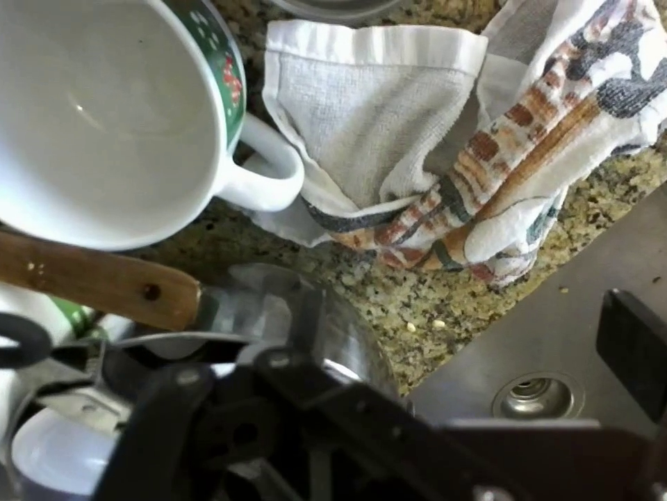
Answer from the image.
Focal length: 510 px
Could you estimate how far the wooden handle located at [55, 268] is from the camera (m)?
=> 0.221 metres
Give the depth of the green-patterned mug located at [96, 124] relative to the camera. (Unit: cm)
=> 27.2 centimetres
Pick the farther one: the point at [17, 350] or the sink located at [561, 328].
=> the sink located at [561, 328]
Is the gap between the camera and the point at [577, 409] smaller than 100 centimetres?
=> yes
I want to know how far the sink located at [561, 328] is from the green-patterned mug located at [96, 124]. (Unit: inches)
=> 19.8 inches
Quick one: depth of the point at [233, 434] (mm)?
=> 114 millimetres
